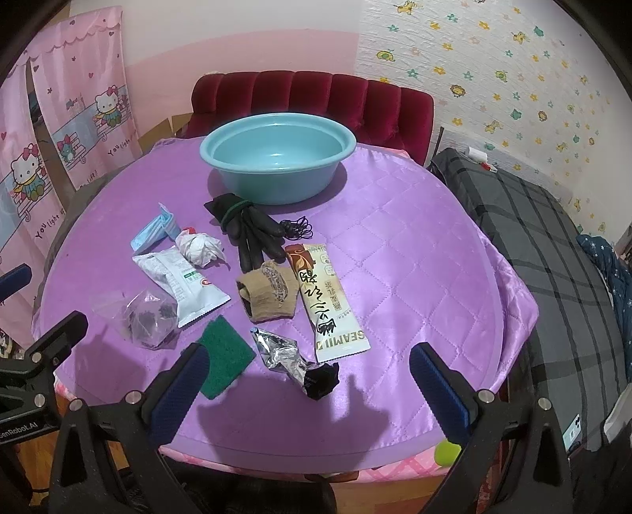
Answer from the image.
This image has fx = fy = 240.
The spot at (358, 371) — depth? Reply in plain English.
It's about 23.6cm away.
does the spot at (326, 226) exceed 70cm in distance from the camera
No
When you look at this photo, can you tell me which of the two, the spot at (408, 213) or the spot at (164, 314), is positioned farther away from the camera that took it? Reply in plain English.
The more distant is the spot at (408, 213).
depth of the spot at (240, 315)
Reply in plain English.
Close to 27.2cm.
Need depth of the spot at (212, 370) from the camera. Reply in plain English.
About 22.1cm.
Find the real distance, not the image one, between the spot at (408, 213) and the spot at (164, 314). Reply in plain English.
Looks like 39.6cm.
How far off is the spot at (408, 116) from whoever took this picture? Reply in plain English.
Depth: 91.8cm.
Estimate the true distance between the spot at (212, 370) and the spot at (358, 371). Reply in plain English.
Roughly 15.1cm in a straight line.
